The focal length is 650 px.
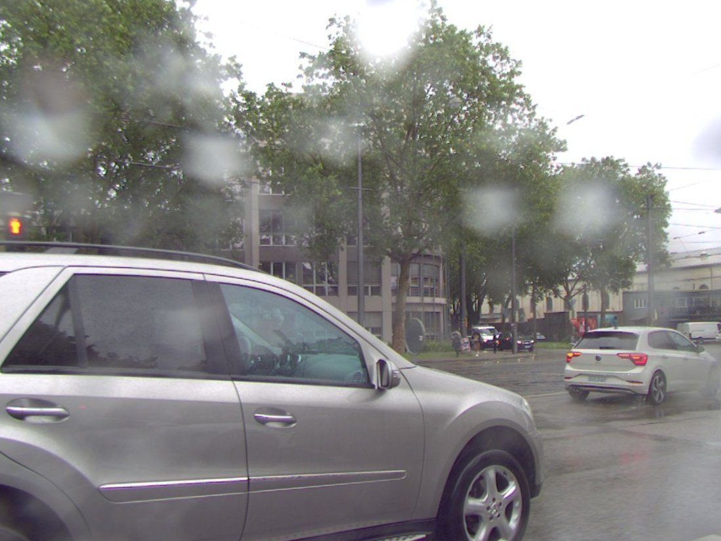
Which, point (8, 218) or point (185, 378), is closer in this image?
point (185, 378)

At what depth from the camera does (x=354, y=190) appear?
39.1 meters

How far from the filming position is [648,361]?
12.2 m

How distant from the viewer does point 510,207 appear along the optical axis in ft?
129

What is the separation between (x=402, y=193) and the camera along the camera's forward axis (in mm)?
46595

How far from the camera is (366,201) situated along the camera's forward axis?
3840 cm

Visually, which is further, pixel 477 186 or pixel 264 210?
pixel 264 210

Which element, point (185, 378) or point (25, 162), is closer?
point (185, 378)

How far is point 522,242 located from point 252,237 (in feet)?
118

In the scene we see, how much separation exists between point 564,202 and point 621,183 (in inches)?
216

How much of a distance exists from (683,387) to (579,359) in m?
2.92

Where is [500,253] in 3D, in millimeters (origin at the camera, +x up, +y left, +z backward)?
(1846, -15857, -75684)

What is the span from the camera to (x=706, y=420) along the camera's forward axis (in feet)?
31.7

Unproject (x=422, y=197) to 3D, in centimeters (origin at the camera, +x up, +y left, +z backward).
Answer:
(480, -419, -4561)

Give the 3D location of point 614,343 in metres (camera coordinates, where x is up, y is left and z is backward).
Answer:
(-1.29, -4.62, -12.11)

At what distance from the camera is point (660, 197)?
66152 millimetres

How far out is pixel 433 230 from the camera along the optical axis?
40989mm

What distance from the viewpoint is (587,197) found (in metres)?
66.8

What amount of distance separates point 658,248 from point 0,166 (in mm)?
62028

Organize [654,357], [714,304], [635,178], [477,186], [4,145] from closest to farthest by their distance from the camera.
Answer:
1. [654,357]
2. [4,145]
3. [477,186]
4. [635,178]
5. [714,304]

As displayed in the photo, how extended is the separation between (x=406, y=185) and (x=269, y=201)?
59.6ft

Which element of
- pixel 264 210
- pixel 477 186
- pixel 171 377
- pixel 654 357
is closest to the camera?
pixel 171 377

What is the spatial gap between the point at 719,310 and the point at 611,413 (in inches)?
2959
